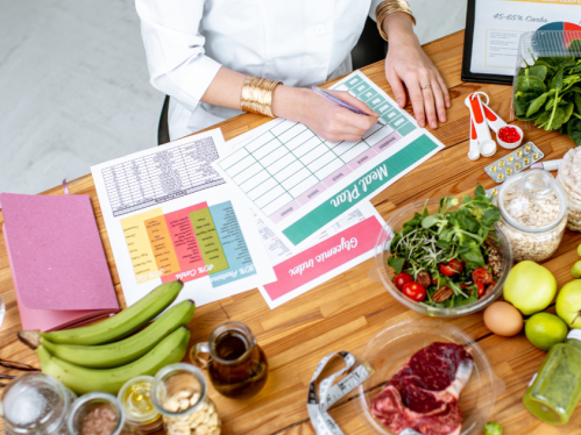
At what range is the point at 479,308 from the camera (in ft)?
3.37

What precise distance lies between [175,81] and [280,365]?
2.38ft

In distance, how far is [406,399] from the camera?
3.10ft

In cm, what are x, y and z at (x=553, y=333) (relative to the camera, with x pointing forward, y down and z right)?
(96, 20, 44)

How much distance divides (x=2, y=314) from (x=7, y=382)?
0.44 feet

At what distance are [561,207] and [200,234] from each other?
689mm

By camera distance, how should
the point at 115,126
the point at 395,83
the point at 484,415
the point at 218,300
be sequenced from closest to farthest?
the point at 484,415
the point at 218,300
the point at 395,83
the point at 115,126

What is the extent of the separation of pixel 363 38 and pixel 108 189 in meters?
0.89

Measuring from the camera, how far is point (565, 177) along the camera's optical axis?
1054 mm

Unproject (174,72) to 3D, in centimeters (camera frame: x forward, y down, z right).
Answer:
(137, -34, -27)

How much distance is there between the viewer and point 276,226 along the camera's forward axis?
1190 mm

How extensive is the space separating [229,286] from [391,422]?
1.29ft

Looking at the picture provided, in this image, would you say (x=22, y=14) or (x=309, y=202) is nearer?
(x=309, y=202)

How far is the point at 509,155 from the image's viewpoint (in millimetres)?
1206

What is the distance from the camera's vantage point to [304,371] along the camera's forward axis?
3.38 ft

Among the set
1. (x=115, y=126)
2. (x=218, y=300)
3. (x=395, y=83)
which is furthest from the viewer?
(x=115, y=126)

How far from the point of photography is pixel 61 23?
303 cm

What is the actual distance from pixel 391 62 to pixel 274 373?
0.77 m

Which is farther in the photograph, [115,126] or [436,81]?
[115,126]

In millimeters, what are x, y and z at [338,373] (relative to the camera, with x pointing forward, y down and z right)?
(1005, 270, 83)

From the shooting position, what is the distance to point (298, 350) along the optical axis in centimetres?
105

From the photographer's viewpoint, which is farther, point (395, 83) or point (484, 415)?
point (395, 83)

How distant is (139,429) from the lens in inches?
38.5
